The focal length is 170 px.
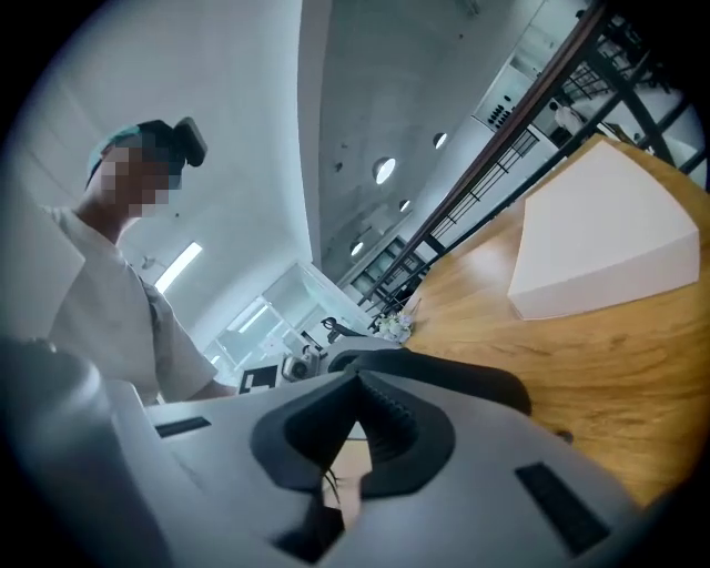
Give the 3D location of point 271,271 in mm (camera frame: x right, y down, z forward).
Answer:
(-1558, -320, 2798)

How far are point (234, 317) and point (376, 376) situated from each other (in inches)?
130.03

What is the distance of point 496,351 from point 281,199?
256.4 centimetres

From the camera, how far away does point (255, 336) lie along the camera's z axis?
8.800ft

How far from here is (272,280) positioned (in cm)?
277.4

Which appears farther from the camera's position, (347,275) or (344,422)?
(347,275)

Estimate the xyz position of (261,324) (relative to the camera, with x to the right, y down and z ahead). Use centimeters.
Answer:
(-174.3, 63.7, 274.1)

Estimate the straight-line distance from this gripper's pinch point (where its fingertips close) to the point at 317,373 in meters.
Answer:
0.097

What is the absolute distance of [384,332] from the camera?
1.853 feet

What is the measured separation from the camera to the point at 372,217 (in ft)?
17.211

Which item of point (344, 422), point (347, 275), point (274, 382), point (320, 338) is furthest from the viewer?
point (347, 275)

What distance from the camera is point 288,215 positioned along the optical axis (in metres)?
2.275

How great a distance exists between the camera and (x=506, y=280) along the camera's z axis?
0.291 meters

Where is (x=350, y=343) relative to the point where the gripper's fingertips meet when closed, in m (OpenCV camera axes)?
(-0.003, 0.011, 0.085)

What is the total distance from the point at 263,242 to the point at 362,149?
2.669 m

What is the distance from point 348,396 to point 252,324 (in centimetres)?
328.3

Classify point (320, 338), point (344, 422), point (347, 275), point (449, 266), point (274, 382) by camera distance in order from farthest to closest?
point (347, 275), point (320, 338), point (449, 266), point (274, 382), point (344, 422)

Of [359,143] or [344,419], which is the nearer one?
[344,419]

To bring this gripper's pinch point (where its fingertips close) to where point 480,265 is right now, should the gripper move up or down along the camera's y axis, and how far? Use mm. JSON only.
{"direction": "up", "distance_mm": 124}

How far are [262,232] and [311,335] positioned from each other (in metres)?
3.037

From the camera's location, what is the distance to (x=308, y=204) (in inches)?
67.96

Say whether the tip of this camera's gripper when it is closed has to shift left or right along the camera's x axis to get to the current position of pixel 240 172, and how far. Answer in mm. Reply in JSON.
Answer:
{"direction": "left", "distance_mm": 1399}

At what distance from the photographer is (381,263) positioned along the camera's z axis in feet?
19.088

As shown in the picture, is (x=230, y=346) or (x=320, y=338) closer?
(x=230, y=346)

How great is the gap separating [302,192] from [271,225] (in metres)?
1.391

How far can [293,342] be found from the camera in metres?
2.619

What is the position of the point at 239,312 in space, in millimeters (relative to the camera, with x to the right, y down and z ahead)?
(-2088, 406, 2568)
